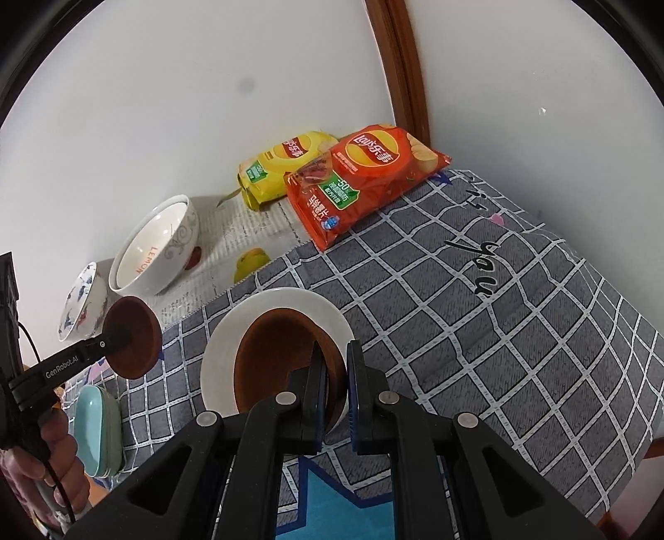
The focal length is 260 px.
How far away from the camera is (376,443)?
0.065 m

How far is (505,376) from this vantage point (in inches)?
6.37

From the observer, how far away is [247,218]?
1.215 ft

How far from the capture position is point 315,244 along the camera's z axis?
29.5 centimetres

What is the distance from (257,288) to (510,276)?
25.9 cm

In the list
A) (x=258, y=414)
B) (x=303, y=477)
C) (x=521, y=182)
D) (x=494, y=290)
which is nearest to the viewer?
(x=258, y=414)

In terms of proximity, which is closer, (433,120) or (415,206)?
(415,206)

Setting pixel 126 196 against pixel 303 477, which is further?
pixel 126 196

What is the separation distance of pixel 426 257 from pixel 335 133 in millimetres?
361

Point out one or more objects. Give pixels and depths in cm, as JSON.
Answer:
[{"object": "white bowl", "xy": [233, 332], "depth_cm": 19.7}, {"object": "brown bowl", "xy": [286, 357], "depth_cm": 13.3}]

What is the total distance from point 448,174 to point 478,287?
0.605 feet

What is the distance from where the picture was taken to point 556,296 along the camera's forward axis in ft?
0.572

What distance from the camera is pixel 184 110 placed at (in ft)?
0.983

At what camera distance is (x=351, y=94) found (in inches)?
15.87

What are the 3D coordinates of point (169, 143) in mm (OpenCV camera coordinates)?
(-291, -242, 326)

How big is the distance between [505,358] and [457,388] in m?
0.049

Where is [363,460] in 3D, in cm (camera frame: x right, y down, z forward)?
(2.0, 13.4, 16.0)

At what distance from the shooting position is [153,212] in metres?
0.378
